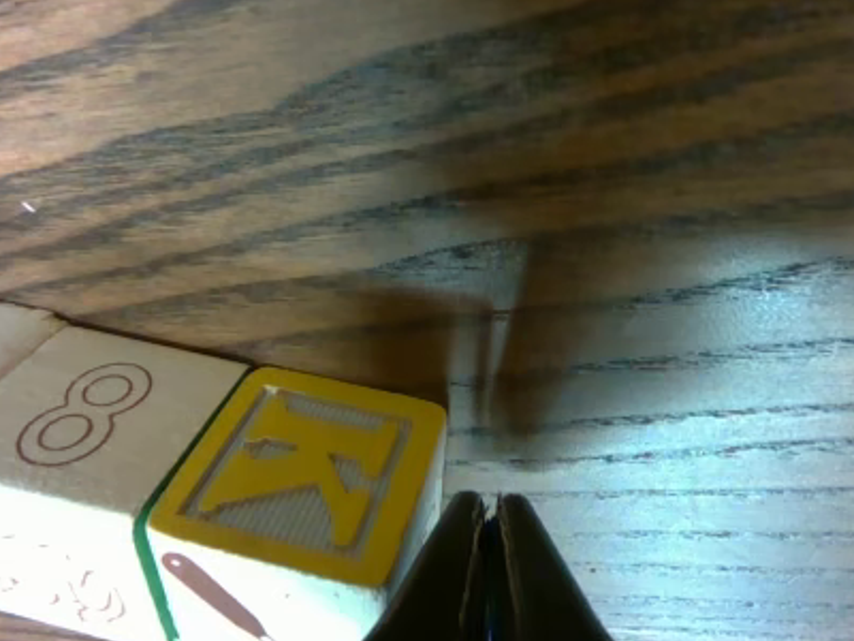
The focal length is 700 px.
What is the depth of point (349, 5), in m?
0.072
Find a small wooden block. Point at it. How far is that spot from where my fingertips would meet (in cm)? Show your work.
Where the fingertips would meet: pixel (485, 531), depth ~ 9.5 cm
Small wooden block: pixel (39, 473), depth ~ 8.4 cm
Ahead = object depth - fingertip depth = 8.4 - 9.5 = -1.1 cm
Right of the fingertips ~ -5.4 cm
Down from the fingertips ~ -1.1 cm
Total distance = sqrt(ahead**2 + right**2 + down**2) = sqrt((-1.1)**2 + (-5.4)**2 + (-1.1)**2) = 5.6 cm
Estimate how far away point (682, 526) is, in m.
0.104
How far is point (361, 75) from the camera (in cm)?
7.6
